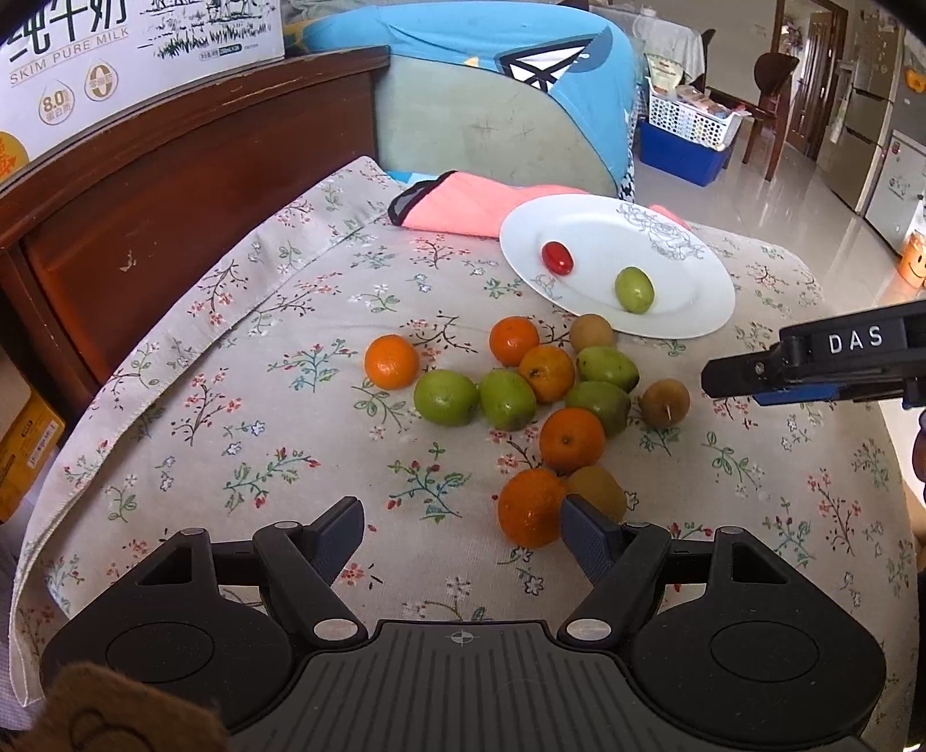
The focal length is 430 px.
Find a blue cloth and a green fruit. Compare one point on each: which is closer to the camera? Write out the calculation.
Blue cloth: at (515, 40), depth ≈ 35.1 cm
Green fruit: at (445, 395), depth ≈ 21.3 cm
Depths: 21.3 < 35.1
Closer to the camera: green fruit
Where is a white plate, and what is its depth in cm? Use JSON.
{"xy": [609, 236], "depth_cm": 35.7}
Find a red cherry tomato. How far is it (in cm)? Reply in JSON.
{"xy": [557, 260], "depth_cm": 30.3}
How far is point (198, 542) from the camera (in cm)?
8.2
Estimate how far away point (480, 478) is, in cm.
20.7
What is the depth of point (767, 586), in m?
0.06
